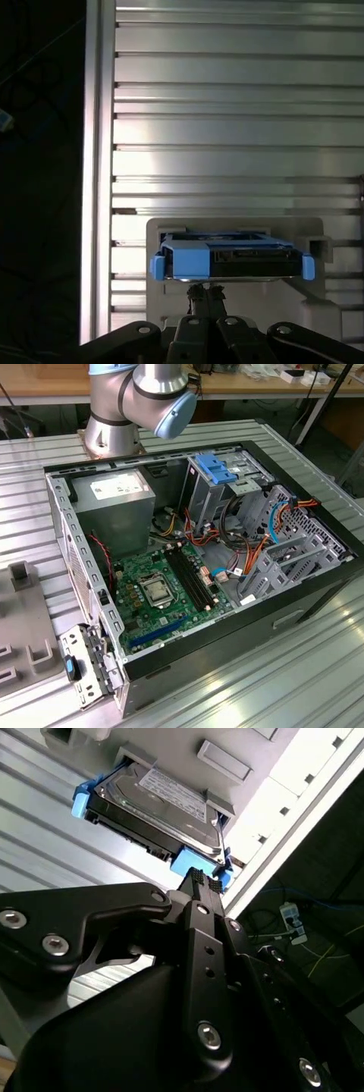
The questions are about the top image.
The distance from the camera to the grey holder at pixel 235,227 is 0.364 metres.
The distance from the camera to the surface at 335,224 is 0.371 metres.
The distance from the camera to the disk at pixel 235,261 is 0.215 metres.
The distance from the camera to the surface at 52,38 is 1.230 metres.
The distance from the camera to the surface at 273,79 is 0.383 metres.
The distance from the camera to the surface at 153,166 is 0.375 metres.
